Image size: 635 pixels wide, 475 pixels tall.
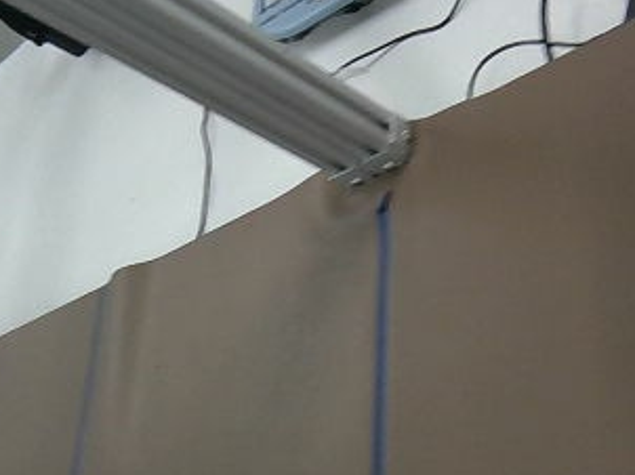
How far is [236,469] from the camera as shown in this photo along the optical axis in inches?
28.99

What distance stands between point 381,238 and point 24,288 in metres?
0.85

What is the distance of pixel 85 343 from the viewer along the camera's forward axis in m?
0.99

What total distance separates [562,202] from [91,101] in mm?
1011

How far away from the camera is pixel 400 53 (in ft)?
3.10

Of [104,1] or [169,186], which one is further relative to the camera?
[169,186]

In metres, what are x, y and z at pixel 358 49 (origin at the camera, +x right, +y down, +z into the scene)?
(0.042, -0.190, 0.997)

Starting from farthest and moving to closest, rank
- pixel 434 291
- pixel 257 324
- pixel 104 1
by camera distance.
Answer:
pixel 257 324, pixel 434 291, pixel 104 1

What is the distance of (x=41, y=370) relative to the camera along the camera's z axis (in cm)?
104.2

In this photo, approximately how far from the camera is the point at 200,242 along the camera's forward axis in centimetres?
88.9

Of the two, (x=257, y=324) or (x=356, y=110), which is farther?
(x=257, y=324)

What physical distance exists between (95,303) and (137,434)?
0.19 m

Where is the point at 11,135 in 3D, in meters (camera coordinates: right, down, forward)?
(-0.515, -0.171, 1.663)

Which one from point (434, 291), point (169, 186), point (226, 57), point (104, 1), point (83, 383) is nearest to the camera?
point (104, 1)

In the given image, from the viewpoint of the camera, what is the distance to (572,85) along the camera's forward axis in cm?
62.0

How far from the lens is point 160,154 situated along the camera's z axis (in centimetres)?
123.9

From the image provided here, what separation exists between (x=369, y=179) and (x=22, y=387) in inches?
20.90

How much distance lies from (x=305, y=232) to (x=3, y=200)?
37.44 inches

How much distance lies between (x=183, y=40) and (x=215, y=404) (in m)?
0.32

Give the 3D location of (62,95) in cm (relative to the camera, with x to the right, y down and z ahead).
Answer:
(-40.1, -22.2, 155.4)

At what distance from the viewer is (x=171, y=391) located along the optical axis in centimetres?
84.0

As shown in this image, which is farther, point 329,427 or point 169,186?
point 169,186

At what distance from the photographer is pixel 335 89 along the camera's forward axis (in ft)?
2.16
